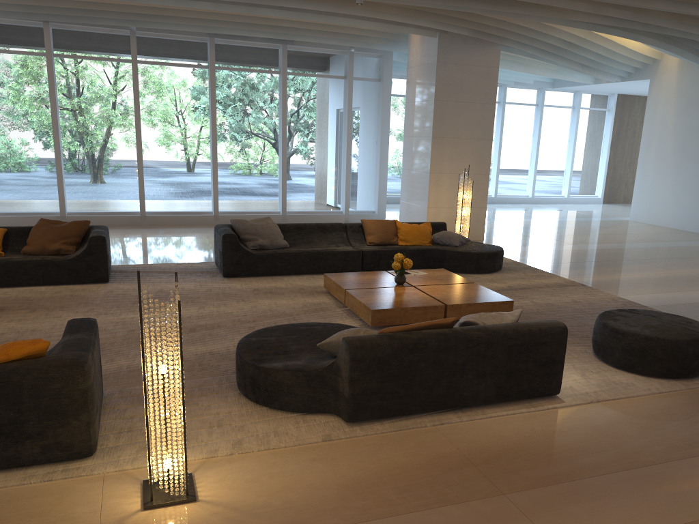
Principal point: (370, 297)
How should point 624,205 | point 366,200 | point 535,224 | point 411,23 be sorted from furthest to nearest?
point 624,205, point 535,224, point 366,200, point 411,23

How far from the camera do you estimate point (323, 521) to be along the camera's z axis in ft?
9.68

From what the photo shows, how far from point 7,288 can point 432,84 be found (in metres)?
7.35

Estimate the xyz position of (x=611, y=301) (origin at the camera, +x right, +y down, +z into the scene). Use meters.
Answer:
(2.93, 0.05, 7.36)

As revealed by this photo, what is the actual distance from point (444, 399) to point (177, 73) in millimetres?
9757

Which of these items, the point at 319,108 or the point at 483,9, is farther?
the point at 319,108

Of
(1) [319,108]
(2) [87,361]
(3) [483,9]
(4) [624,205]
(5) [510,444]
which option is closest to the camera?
(2) [87,361]

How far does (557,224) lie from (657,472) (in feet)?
37.8

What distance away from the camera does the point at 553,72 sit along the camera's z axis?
15.4 meters

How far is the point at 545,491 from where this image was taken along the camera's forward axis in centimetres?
328

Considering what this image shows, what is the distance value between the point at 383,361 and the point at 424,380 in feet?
1.12

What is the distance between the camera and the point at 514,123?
1857cm

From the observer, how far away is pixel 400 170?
57.9 ft

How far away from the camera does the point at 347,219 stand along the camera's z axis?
13.1 metres

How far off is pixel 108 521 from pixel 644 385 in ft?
12.8

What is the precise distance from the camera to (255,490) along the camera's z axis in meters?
3.18

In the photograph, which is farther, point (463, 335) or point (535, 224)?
point (535, 224)

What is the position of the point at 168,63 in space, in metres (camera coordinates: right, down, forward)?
(-3.76, -4.34, 11.26)

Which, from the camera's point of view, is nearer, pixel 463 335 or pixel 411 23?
pixel 463 335

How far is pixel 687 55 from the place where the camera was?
37.7 feet

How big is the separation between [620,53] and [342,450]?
13.5 meters

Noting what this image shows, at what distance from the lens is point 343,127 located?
12.8m

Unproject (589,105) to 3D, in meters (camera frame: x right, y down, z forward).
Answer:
(7.00, -6.13, 19.36)
